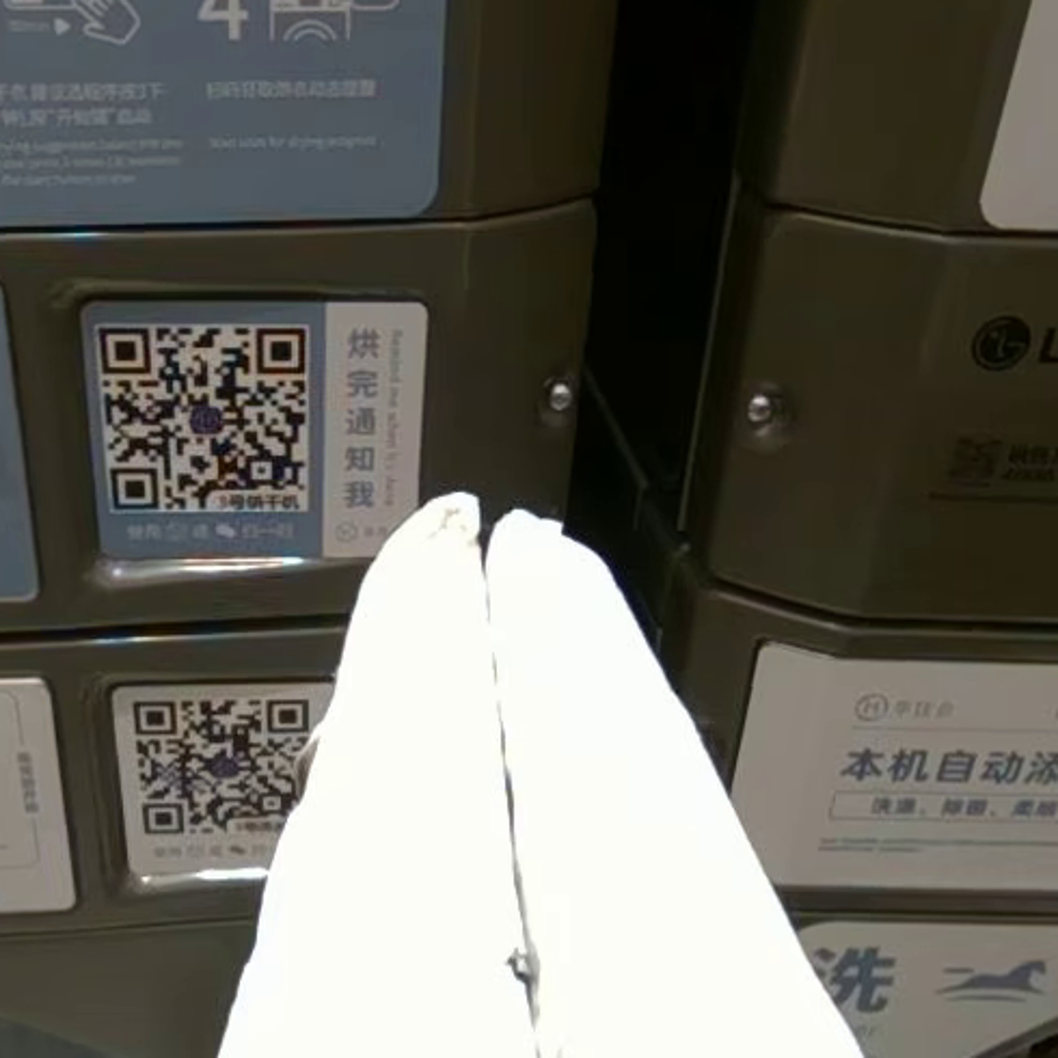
For the QR code sticker at (204,378), the width is 6.2 cm.
The straight-line distance between the QR label at (212,739) and the QR code sticker at (204,378) is 13.4 cm.
